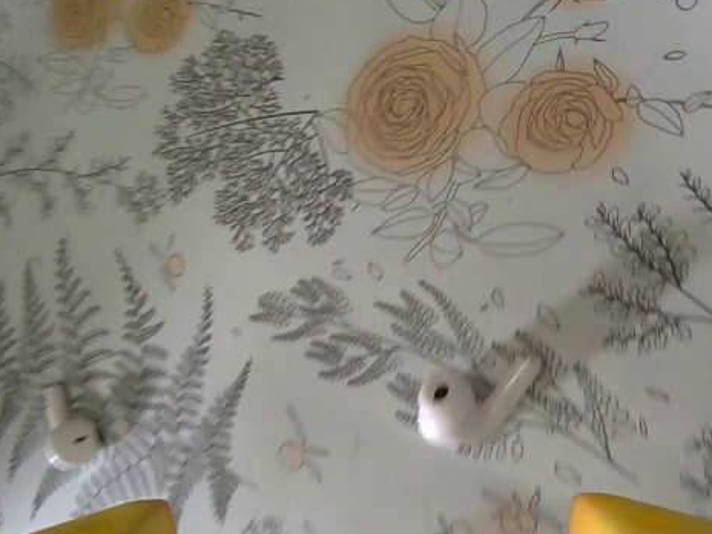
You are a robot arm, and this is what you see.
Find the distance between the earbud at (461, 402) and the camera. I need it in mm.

Its depth is about 137 mm.

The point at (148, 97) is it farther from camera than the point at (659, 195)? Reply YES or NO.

YES

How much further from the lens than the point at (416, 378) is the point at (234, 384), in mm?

Looks like 25 mm.

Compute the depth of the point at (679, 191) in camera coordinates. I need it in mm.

135 mm or so.

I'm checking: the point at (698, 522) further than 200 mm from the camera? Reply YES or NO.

NO

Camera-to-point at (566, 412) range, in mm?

I'd estimate 139 mm.

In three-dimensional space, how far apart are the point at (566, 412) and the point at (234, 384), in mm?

About 97 mm, straight-line.

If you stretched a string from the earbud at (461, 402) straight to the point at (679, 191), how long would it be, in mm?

My estimate is 69 mm.

